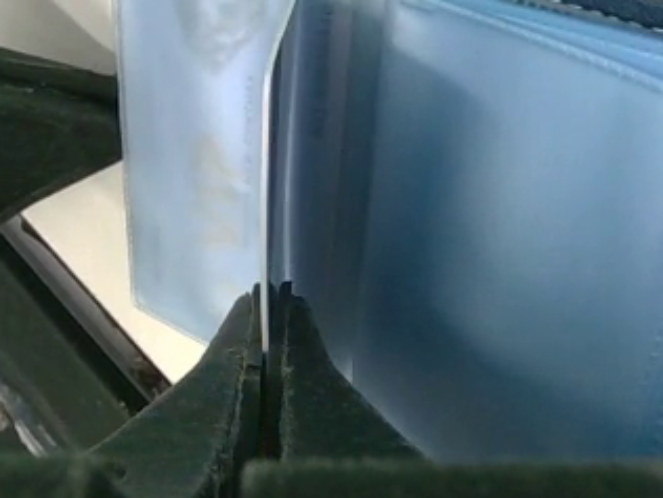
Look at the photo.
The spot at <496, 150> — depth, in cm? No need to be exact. 12 cm
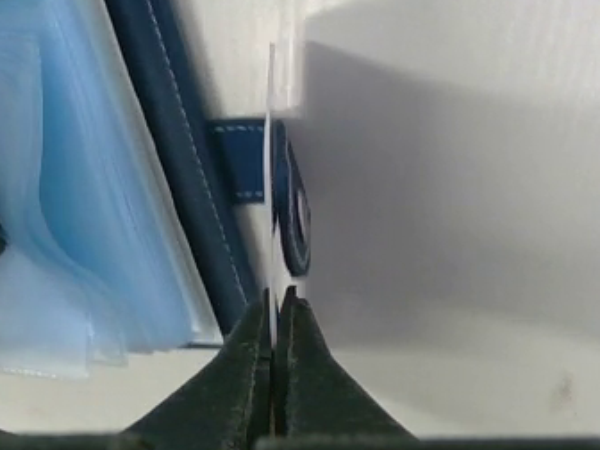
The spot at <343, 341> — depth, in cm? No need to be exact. 18 cm
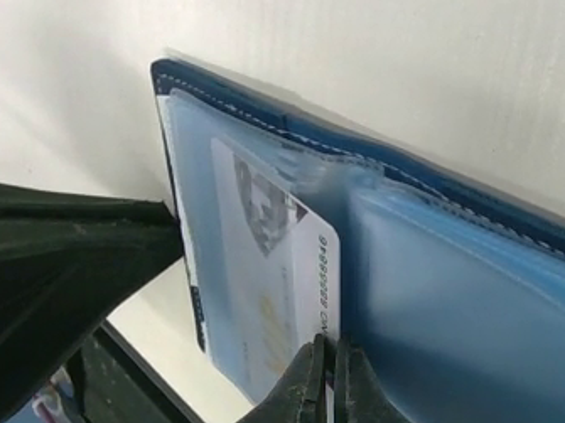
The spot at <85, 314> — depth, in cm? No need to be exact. 20 cm
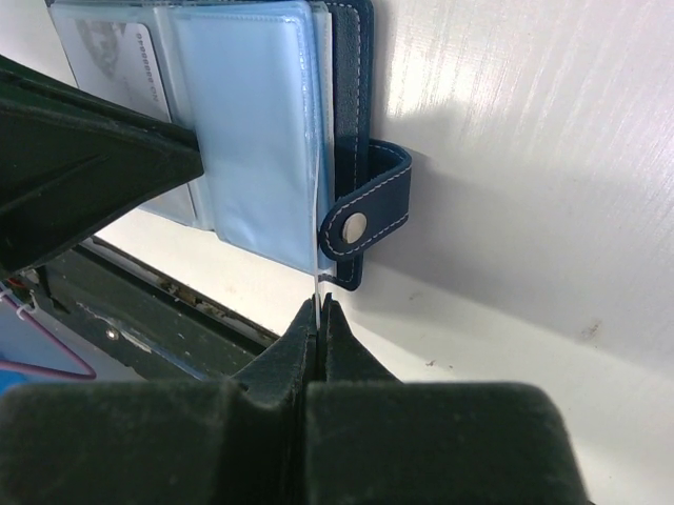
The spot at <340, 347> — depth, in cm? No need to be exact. 10 cm
